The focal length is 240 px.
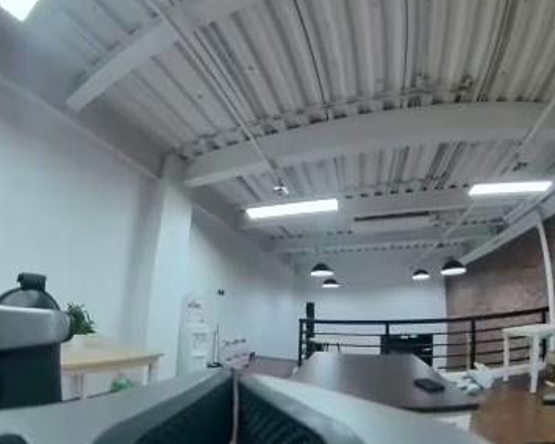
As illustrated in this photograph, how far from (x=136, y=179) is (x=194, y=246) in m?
1.383

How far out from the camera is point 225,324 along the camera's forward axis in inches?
159.23

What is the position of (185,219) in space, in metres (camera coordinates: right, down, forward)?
(-1.237, -0.047, 3.004)

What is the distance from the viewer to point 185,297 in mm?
3015

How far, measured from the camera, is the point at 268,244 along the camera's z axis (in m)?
5.966

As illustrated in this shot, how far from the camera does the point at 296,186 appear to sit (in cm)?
394.5

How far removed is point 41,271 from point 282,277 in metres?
5.185

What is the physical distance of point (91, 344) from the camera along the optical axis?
1.165m

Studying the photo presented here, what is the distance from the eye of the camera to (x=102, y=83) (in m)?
1.484

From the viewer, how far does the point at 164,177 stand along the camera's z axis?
2.785m

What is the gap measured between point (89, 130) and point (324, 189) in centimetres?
348.1

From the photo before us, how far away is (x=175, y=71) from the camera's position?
1870 mm

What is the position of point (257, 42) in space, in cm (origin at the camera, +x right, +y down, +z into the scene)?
(-11.5, -148.1, 172.1)

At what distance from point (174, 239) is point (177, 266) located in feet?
1.124

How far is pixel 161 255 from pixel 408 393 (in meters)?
2.591

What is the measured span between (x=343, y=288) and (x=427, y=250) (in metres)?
2.511

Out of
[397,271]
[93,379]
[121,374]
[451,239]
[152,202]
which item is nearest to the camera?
[93,379]

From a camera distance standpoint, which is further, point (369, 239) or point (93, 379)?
point (369, 239)

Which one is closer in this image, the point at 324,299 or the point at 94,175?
the point at 94,175

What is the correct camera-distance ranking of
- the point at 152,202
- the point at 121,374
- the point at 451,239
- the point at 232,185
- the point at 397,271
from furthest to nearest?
the point at 397,271, the point at 451,239, the point at 232,185, the point at 152,202, the point at 121,374

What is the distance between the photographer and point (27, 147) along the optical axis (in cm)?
134.0

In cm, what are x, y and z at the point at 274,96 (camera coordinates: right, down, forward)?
(-0.2, -126.5, 226.2)
